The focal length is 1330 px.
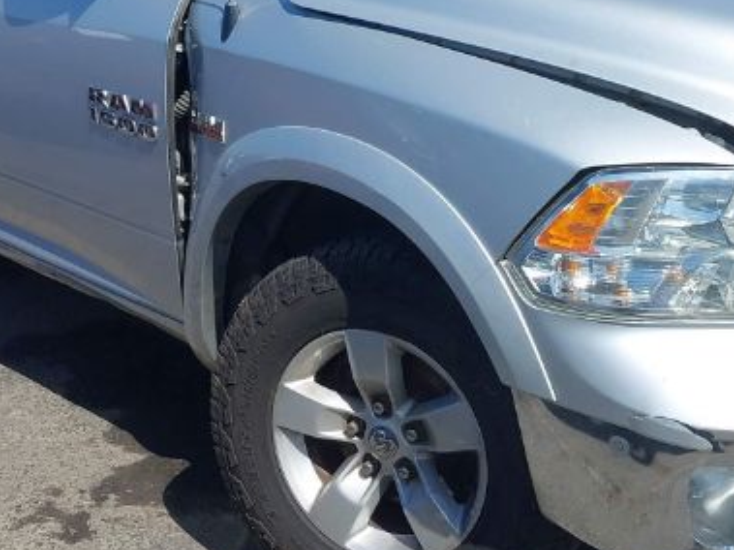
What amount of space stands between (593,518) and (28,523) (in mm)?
1654

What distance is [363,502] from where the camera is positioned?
9.21ft

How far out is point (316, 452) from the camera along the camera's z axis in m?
2.97

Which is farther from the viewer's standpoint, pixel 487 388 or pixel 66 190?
pixel 66 190

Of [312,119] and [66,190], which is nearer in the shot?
[312,119]

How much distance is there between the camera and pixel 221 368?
9.68 ft

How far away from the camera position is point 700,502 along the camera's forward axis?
224cm

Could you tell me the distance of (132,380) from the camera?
4.22 meters

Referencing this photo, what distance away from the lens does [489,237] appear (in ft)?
7.66

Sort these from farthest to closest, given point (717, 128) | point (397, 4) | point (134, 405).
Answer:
point (134, 405), point (397, 4), point (717, 128)

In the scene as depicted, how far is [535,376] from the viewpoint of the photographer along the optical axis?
231cm

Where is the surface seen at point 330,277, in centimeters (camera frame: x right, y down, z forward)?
(-7, 0, 268)

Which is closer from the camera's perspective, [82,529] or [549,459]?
[549,459]

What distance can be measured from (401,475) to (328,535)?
225mm

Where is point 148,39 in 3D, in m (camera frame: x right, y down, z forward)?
(-0.50, -0.54, 3.02)

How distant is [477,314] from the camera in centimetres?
237

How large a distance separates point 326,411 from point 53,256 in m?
1.17

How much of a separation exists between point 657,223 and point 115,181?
4.96ft

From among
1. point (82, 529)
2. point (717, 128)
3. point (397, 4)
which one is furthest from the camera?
point (82, 529)

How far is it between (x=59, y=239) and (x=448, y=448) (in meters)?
1.43

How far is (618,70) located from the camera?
7.40ft

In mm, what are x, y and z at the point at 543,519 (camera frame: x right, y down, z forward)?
(333, 460, 2548)

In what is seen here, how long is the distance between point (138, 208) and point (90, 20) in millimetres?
468
